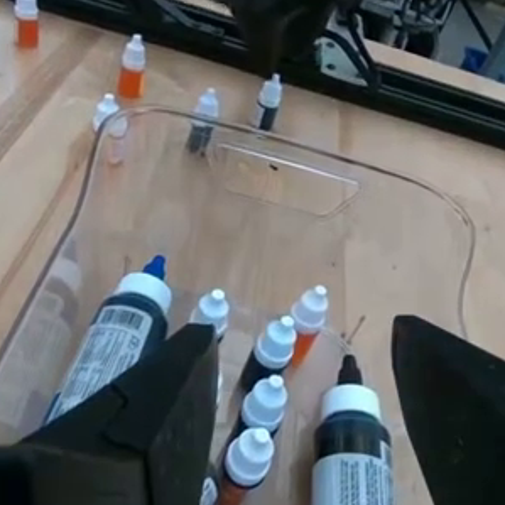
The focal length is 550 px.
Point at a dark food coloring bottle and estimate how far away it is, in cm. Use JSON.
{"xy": [350, 470], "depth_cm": 21.4}
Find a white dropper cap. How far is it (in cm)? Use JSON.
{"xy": [249, 453], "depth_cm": 21.2}
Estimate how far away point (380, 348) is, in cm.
31.4
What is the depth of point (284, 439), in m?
0.255
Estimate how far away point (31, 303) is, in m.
0.273
